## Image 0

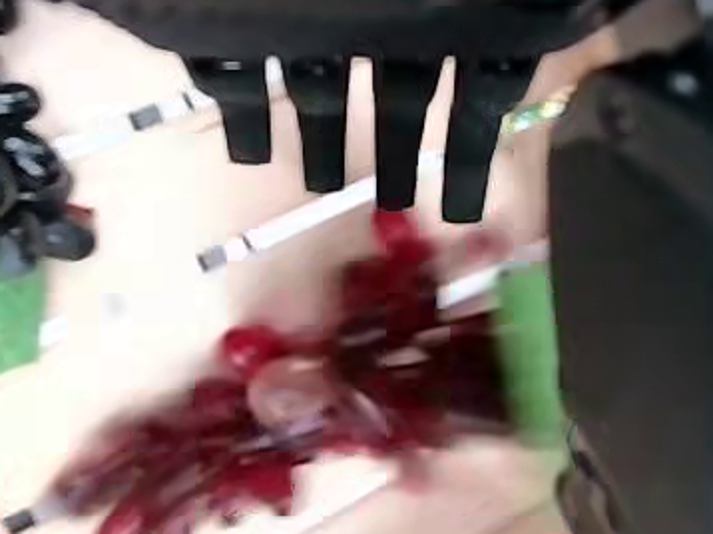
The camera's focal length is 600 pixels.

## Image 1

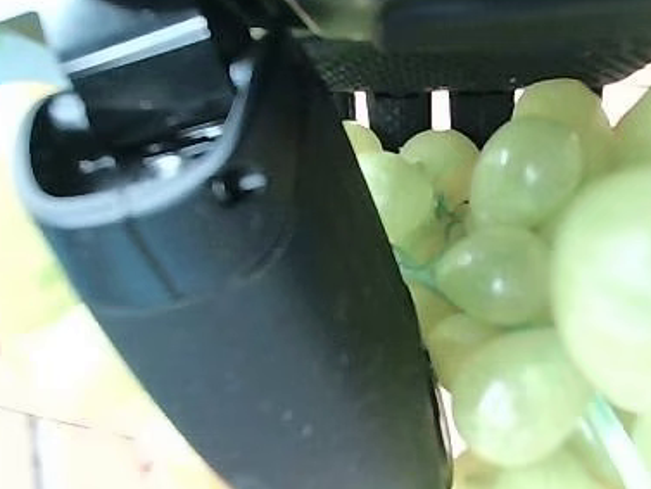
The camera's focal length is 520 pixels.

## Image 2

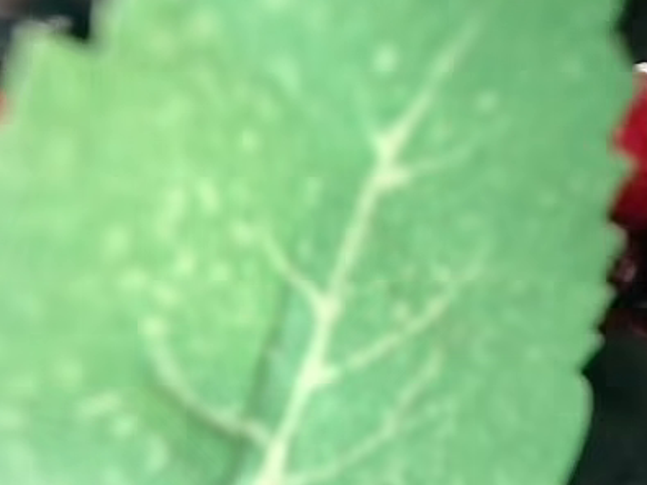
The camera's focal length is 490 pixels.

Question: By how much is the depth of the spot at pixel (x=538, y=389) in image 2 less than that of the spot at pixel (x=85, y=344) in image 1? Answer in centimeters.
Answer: 2.1

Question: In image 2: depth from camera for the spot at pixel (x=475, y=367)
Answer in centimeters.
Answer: 6.9

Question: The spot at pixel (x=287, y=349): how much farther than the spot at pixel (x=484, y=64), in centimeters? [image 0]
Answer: 14.7

